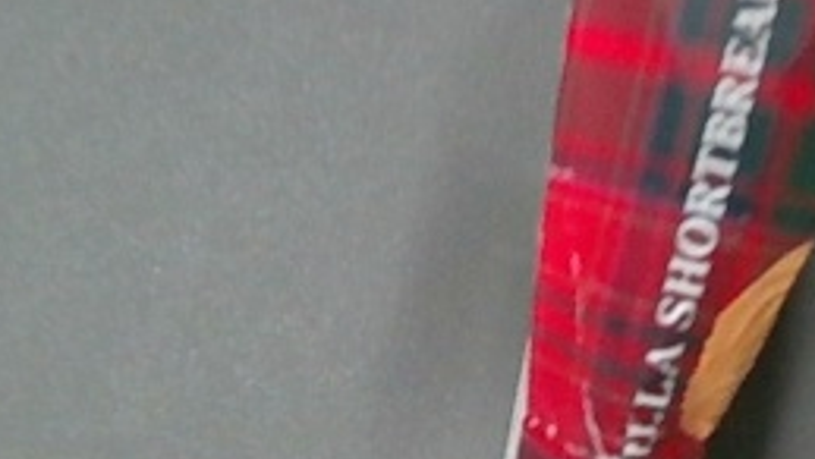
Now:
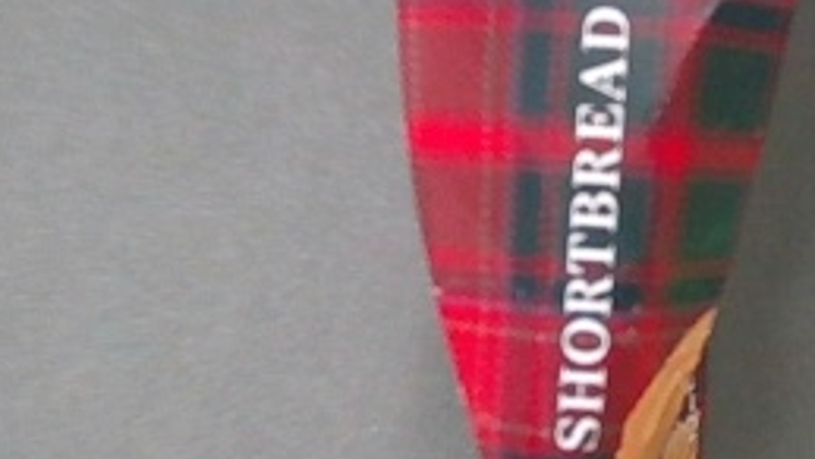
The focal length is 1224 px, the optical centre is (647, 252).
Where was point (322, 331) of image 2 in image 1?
[293, 265]
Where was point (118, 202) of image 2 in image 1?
[80, 122]
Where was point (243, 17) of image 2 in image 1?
out of view
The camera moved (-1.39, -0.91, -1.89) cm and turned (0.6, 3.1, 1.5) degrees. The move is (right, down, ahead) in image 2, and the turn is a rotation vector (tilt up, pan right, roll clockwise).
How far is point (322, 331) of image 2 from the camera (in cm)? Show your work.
Same point in image 1: (293, 265)
Lens distortion: small
With the camera's turn undone = (293, 265) rotated by (-0.6, -3.1, -1.5) degrees = (221, 288)
Disparity in x = 221 - 322 = -101 px
Pixels from centre = 221 - 647 = -426 px
Depth = (focal length * move right - pixels from centre * move ahead) / disparity = (1224 * (-1.39) - (-426) * (-1.89)) / (-101) = (-1701.36 - 805.14) / (-101) = -2506.5 / (-101) = 24.8 cm
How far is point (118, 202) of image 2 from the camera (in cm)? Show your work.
Same point in image 1: (80, 122)
Lens distortion: small
With the camera's turn undone = (80, 122) rotated by (-0.6, -3.1, -1.5) degrees = (-5, 148)
Disparity in x = -5 - 118 = -123 px
Pixels from centre = -5 - 647 = -652 px
Depth = (focal length * move right - pixels from centre * move ahead) / disparity = (1224 * (-1.39) - (-652) * (-1.89)) / (-123) = (-1701.36 - 1232.28) / (-123) = -2933.64 / (-123) = 23.9 cm
